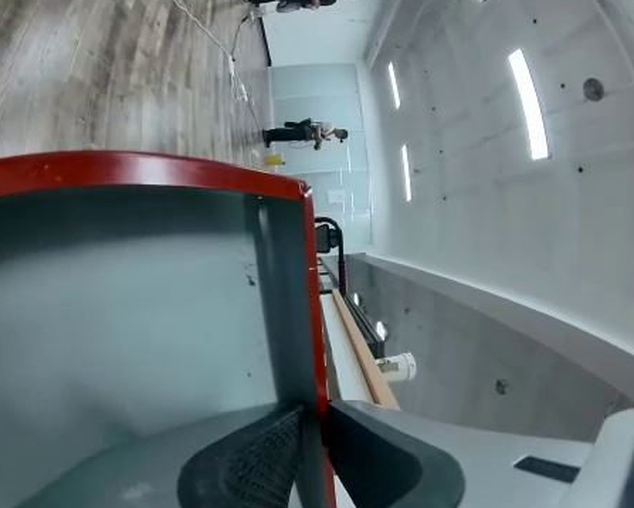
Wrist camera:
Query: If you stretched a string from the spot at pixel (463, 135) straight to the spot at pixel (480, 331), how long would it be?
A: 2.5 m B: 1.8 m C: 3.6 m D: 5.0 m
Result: C
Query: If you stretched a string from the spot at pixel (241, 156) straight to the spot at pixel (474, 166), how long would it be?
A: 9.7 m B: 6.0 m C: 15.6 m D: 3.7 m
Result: D
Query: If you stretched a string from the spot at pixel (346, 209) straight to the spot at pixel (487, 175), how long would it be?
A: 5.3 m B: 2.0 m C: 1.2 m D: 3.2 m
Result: D
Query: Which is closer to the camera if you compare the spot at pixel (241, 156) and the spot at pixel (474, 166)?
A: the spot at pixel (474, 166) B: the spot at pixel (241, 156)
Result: B
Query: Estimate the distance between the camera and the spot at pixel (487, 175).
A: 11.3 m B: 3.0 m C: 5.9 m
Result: B
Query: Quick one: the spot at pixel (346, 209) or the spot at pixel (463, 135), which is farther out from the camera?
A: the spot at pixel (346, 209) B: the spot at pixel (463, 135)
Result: A
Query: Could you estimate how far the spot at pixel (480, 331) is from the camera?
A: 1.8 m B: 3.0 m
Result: B
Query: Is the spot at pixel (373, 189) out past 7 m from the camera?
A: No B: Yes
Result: A
